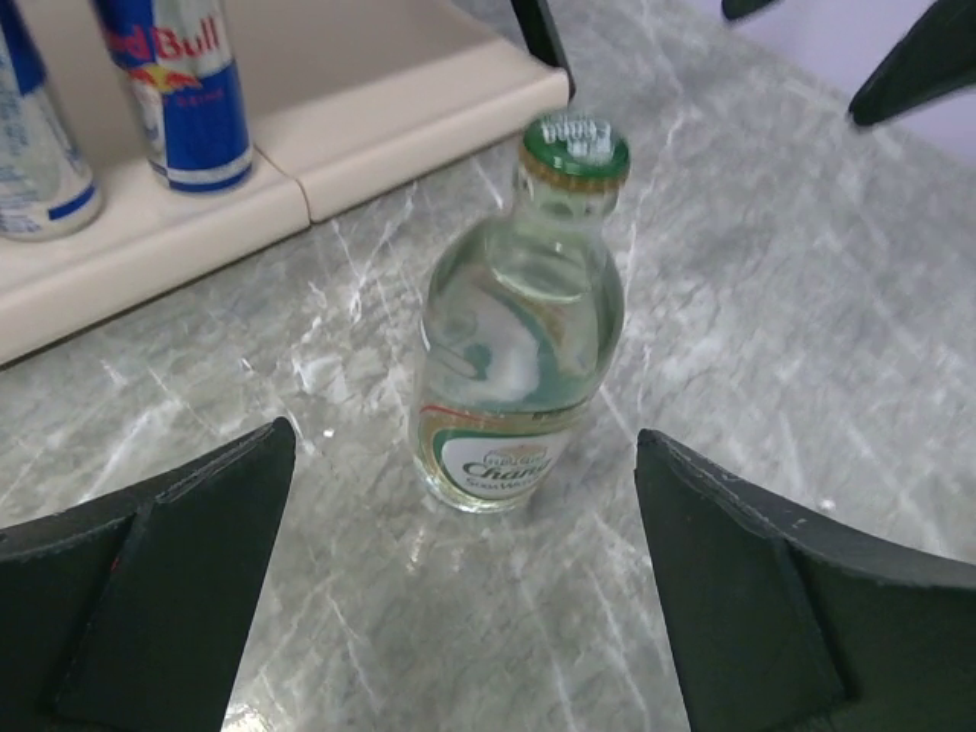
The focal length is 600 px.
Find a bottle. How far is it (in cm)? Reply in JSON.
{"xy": [523, 311], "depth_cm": 16.7}
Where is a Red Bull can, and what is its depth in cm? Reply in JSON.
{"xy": [171, 52], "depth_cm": 24.8}
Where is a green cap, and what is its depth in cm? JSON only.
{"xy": [574, 151], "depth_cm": 13.9}
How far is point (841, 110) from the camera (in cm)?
54.8
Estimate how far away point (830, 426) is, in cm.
32.4
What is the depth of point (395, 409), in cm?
28.6
